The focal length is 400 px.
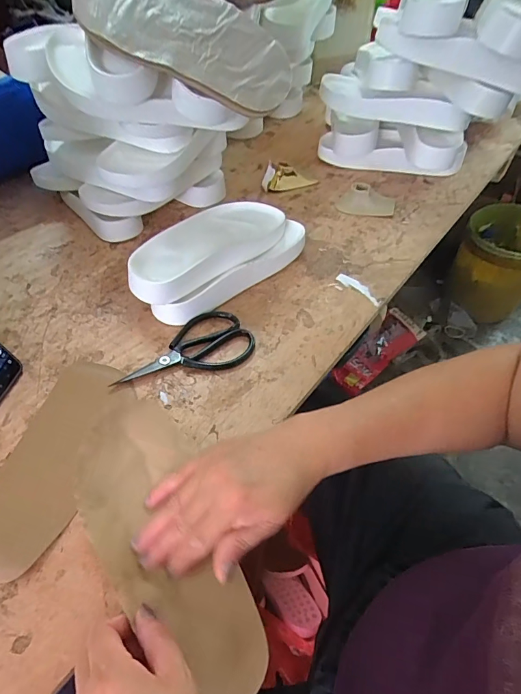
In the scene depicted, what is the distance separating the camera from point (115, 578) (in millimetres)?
273

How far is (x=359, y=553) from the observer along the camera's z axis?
52.7 cm

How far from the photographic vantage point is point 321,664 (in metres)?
0.337

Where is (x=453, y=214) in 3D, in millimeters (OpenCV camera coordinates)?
(287, -192, 700)

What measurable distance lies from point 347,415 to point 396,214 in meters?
0.443

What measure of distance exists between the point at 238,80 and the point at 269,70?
0.038 metres

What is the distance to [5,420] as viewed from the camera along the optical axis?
1.327 ft

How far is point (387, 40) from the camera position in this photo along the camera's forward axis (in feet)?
2.191

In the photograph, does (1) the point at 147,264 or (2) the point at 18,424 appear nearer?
(2) the point at 18,424

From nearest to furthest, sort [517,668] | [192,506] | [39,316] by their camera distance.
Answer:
[517,668] → [192,506] → [39,316]

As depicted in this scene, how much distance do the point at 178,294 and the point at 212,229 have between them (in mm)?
135

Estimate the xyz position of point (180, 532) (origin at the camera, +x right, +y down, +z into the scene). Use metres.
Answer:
(-0.063, 0.145, 0.288)

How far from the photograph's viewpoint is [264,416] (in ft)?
1.381

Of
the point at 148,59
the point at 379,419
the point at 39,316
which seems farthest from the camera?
the point at 39,316

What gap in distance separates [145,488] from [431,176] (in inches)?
26.94

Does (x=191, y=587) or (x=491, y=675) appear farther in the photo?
(x=191, y=587)

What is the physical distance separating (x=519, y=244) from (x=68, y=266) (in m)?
1.527

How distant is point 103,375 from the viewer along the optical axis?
45.2 cm

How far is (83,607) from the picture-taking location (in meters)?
0.284

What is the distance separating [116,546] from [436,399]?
298 millimetres

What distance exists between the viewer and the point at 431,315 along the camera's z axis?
151.3 centimetres

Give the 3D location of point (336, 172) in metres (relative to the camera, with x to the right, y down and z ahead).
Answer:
(0.121, -0.290, 0.773)
